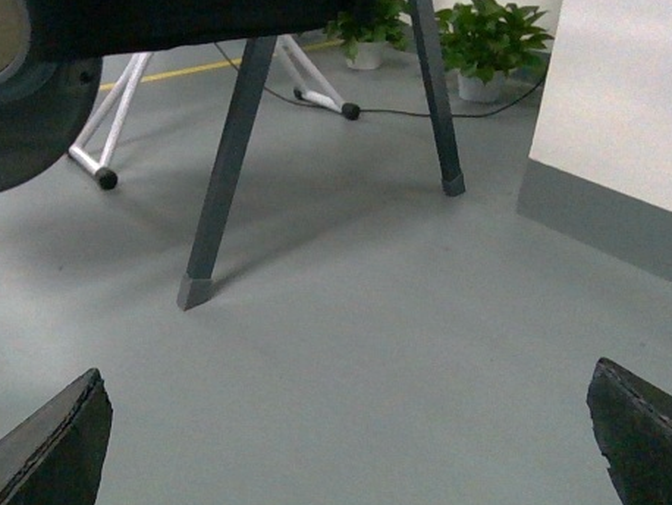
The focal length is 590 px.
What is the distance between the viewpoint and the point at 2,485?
0.225ft

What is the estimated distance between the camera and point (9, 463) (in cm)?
7.2

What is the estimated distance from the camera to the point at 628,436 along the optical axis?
0.092 m

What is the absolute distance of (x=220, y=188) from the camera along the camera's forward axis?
927mm

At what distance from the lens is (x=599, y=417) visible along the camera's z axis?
0.102m

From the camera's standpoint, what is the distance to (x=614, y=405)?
0.096 meters
